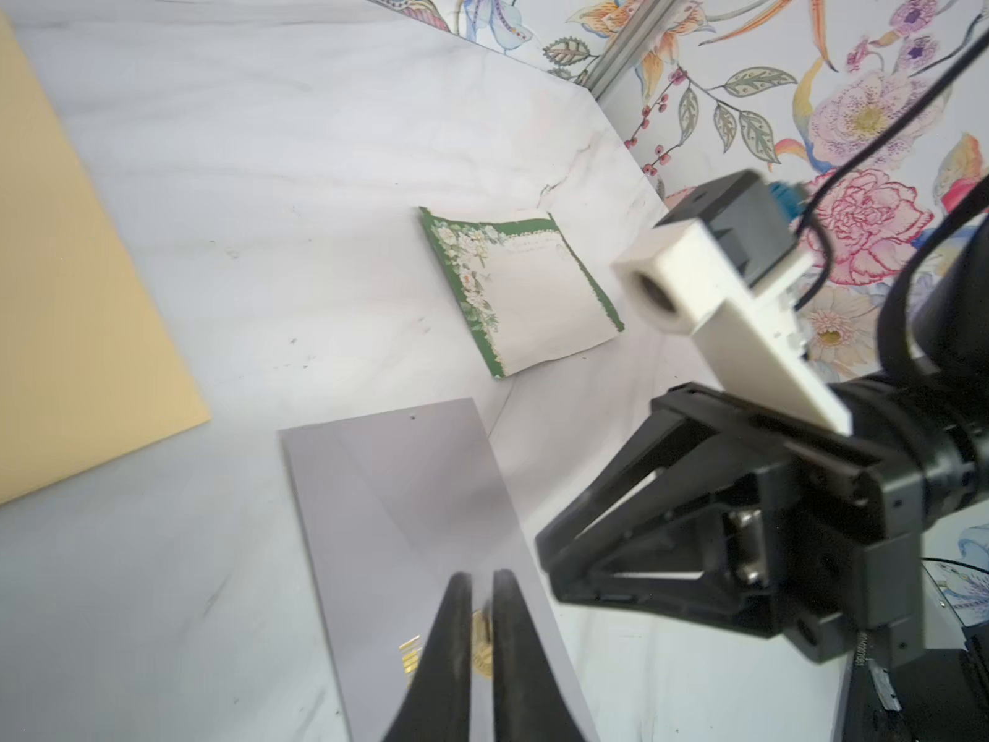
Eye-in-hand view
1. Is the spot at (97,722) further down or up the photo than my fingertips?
Down.
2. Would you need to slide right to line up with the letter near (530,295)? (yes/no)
Yes.
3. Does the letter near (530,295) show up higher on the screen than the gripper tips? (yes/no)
Yes.
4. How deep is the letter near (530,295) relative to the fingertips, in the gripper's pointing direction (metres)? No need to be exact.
0.26
